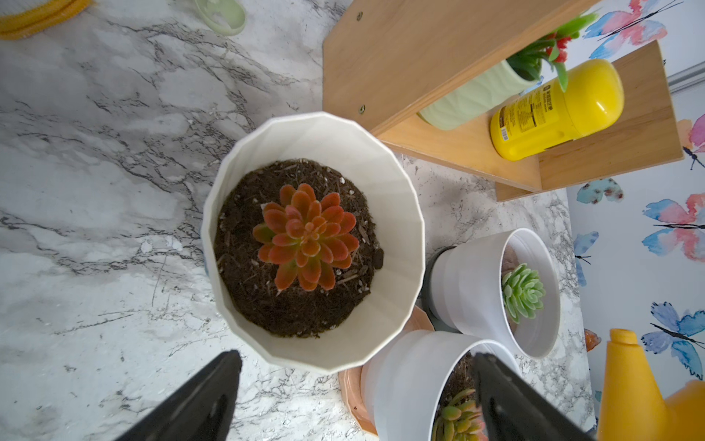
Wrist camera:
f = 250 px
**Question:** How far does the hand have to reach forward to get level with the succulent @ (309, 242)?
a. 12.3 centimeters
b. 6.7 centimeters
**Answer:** b.

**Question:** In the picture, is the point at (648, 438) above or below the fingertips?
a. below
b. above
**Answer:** a.

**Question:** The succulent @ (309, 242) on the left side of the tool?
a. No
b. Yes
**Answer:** b.

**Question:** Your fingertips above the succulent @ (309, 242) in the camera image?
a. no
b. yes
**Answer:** a.

